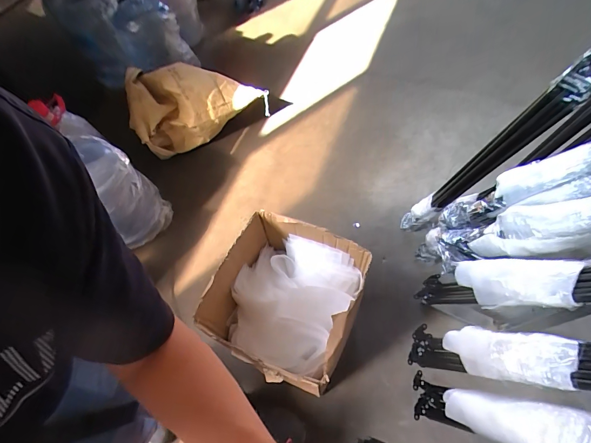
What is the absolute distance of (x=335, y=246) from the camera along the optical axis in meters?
0.800

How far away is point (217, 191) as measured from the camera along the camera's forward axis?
5.011ft

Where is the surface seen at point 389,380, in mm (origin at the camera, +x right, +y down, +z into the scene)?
(298, 505, 1085)

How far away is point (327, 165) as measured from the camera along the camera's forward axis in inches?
58.28

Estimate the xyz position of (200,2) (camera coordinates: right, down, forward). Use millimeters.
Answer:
(-500, -1148, 1786)

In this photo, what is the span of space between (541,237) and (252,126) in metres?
1.331

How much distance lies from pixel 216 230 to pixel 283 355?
2.295ft

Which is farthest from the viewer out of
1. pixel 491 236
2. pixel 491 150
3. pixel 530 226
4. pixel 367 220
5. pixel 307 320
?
pixel 367 220

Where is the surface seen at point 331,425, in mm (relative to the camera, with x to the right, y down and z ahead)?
(113, 632, 1056)

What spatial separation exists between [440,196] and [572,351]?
67.7 cm

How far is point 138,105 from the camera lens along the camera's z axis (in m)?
1.330

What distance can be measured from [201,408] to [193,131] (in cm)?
136.4

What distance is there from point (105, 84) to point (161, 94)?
0.441 meters

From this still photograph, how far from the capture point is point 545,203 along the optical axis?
0.491m

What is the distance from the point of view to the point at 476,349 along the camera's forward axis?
45.5cm

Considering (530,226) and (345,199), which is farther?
(345,199)

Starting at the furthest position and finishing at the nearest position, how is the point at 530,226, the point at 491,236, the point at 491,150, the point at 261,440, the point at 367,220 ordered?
1. the point at 367,220
2. the point at 491,150
3. the point at 491,236
4. the point at 530,226
5. the point at 261,440

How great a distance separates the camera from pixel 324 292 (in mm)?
852

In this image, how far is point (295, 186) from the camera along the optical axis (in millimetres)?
1445

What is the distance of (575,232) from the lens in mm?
434

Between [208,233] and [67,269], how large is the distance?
1222 millimetres

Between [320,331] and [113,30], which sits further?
[113,30]

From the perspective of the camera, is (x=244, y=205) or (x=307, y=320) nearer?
(x=307, y=320)
